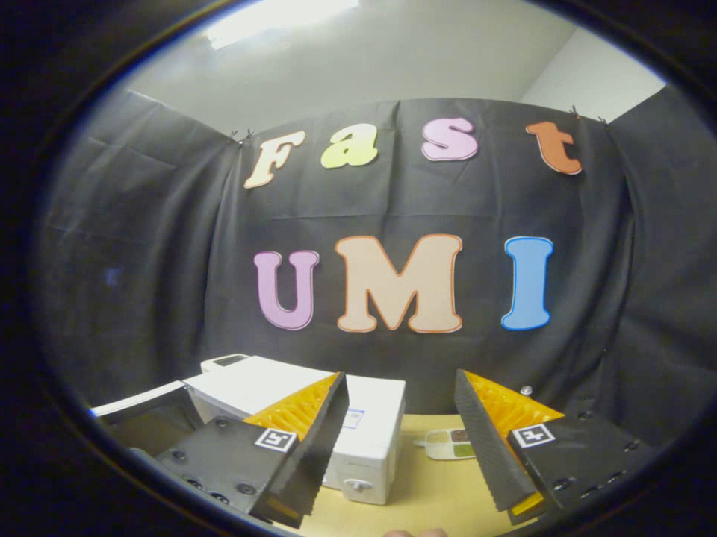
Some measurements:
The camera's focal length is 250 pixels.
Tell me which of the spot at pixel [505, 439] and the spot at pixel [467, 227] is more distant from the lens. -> The spot at pixel [467, 227], I'd say.
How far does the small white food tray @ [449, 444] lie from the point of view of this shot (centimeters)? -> Somewhere near 42.3cm.
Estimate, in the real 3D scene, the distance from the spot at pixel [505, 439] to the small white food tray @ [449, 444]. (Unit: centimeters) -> Straight line: 59.9cm.
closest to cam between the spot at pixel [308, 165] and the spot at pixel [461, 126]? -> The spot at pixel [461, 126], I think.
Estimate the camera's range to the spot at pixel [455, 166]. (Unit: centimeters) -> It's roughly 61.5cm from the lens.
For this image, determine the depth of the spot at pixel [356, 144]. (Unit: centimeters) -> The spot at pixel [356, 144] sits about 72.7cm away.
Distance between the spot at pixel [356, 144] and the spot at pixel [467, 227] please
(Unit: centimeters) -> Around 49.6cm, point to point.
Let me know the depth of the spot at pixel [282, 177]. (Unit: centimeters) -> About 81.3cm from the camera.
